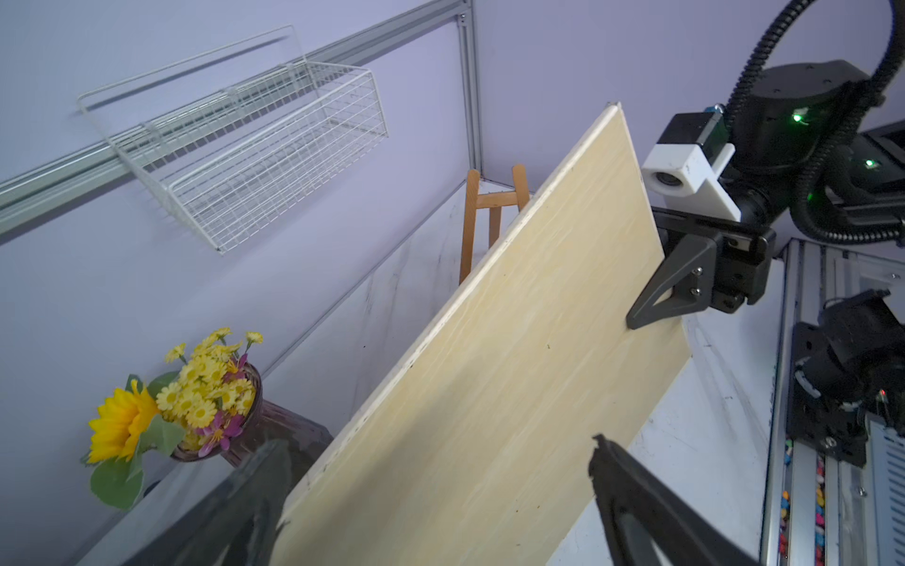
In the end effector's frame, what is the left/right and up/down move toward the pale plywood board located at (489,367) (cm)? 2.5 centimetres to the right, then 4.0 centimetres down
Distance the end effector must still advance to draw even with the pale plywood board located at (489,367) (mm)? 83 millimetres
